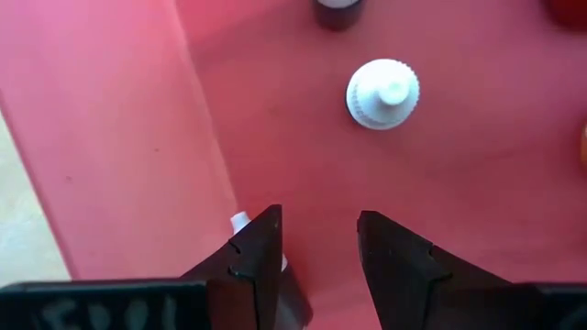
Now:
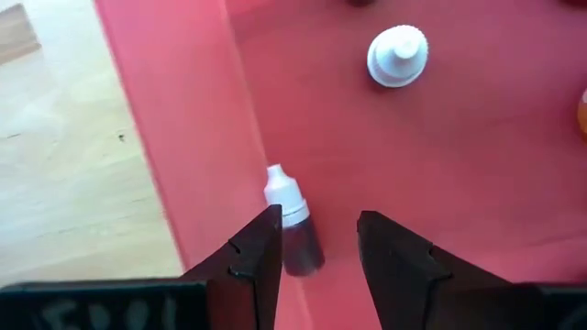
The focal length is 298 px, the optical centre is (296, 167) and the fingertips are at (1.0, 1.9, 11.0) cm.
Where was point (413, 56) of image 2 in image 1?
[402, 102]
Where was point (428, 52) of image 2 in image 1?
[419, 93]
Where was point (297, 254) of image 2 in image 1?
[278, 311]
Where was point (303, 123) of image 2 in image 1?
[278, 164]
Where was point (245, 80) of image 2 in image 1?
[208, 115]
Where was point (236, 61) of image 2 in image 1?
[196, 94]
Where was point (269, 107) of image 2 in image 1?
[238, 147]
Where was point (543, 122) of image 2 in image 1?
[544, 158]
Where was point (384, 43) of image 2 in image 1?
[367, 83]
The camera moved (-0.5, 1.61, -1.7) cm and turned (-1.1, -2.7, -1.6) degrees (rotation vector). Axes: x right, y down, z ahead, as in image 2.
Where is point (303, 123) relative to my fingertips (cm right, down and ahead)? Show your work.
In image 1: (278, 164)
Lens distortion: small
With the camera's turn undone = (278, 164) rotated by (1.1, 2.7, 1.6) degrees = (292, 158)
Disparity in y = 158 - 123 = 35 px
Pixels from centre = 158 - 167 = -9 px
Depth = (focal length * move down - pixels from centre * move ahead) / disparity = (298 * 1.61 - (-9) * (-1.7)) / 35 = (479.78 - 15.3) / 35 = 464.48 / 35 = 13.3 cm
Right of the camera = (x - centre x) * depth / focal length = (303 - 296) * 13.3 / 298 = 0.3 cm
Down from the camera = (y - centre y) * depth / focal length = (123 - 167) * 13.3 / 298 = -2.0 cm
From the fingertips = (right, down, depth) - fingertips = (0.3, -2.0, 13.3) - (1.0, 1.9, 11.0) = (-0.7, -3.9, 2.3) cm
Between the fingers? no
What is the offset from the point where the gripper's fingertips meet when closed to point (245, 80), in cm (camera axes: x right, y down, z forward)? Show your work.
In image 1: (208, 115)
Lens distortion: small
With the camera's turn undone = (208, 115) rotated by (1.1, 2.7, 1.6) degrees = (224, 108)
Disparity in y = 108 - 80 = 28 px
Pixels from centre = 108 - 167 = -59 px
Depth = (focal length * move down - pixels from centre * move ahead) / disparity = (298 * 1.61 - (-59) * (-1.7)) / 28 = (479.78 - 100.3) / 28 = 379.48 / 28 = 13.6 cm
Right of the camera = (x - centre x) * depth / focal length = (245 - 296) * 13.6 / 298 = -2.3 cm
Down from the camera = (y - centre y) * depth / focal length = (80 - 167) * 13.6 / 298 = -4.0 cm
From the fingertips = (right, down, depth) - fingertips = (-2.3, -4.0, 13.6) - (1.0, 1.9, 11.0) = (-3.3, -5.9, 2.6) cm
Between the fingers? no
